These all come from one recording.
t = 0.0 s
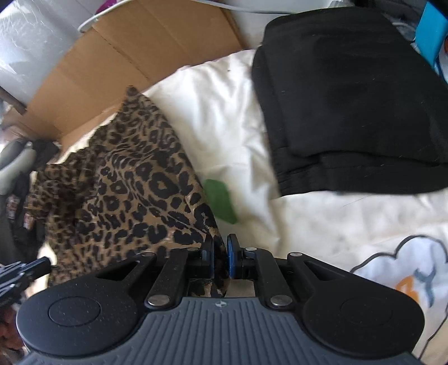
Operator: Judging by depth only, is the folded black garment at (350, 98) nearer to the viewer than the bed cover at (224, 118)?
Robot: Yep
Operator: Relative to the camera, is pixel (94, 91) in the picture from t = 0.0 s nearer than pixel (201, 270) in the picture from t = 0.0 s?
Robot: Nope
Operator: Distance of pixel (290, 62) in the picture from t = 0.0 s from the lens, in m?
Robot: About 0.201m
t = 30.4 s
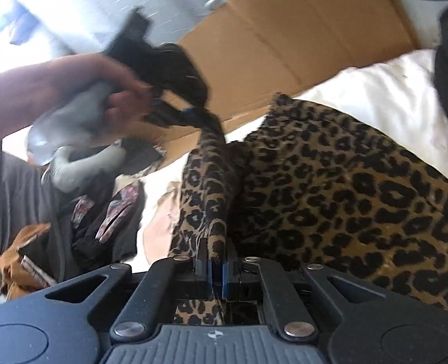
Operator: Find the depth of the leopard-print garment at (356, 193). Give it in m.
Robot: About 0.247m
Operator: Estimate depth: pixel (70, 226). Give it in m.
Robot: About 0.633m
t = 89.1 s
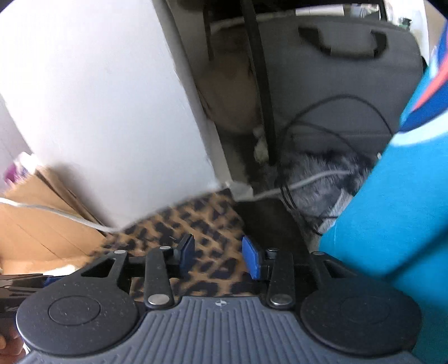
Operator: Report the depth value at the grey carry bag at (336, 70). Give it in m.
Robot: About 0.297m
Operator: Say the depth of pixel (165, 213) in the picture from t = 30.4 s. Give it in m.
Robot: About 0.533m
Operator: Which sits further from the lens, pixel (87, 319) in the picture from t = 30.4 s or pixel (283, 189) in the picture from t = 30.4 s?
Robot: Pixel (283, 189) in the picture from t = 30.4 s
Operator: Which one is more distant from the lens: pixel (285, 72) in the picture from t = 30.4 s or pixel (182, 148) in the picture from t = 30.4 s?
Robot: Pixel (182, 148) in the picture from t = 30.4 s
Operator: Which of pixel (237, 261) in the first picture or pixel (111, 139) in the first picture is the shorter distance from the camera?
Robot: Pixel (237, 261) in the first picture
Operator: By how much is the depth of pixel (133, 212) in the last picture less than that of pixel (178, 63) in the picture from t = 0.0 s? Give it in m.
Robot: 0.071m
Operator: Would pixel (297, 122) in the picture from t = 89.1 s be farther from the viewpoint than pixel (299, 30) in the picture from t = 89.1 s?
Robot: Yep
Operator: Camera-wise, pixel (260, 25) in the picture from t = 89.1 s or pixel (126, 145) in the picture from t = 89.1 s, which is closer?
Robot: Pixel (126, 145) in the picture from t = 89.1 s
